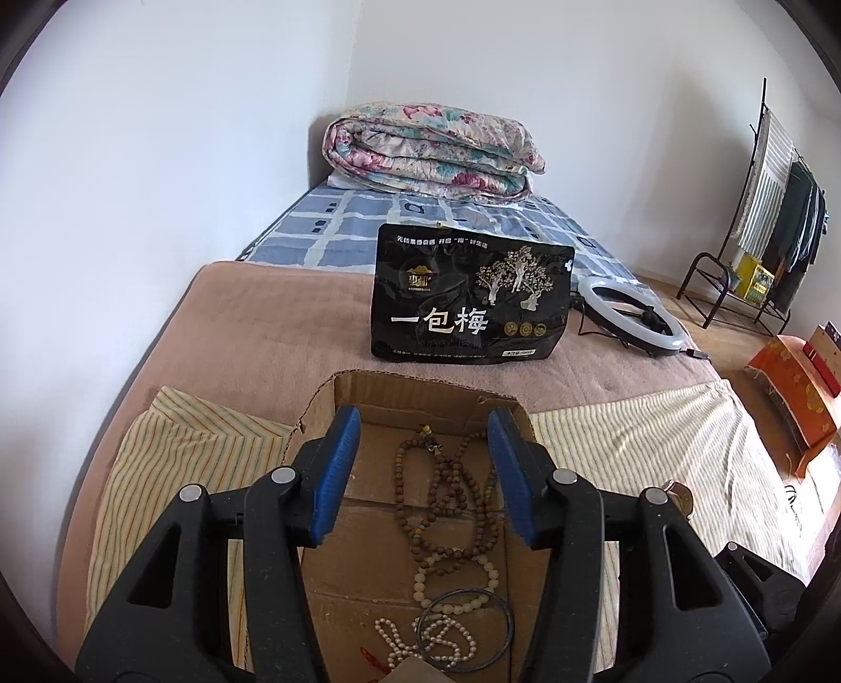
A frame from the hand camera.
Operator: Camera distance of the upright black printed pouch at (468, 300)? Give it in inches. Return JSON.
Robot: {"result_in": 14}
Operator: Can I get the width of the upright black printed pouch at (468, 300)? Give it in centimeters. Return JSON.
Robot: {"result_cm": 15}
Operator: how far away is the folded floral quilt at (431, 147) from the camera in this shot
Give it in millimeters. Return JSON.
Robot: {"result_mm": 928}
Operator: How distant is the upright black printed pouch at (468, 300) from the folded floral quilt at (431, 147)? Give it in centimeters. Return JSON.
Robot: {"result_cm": 80}
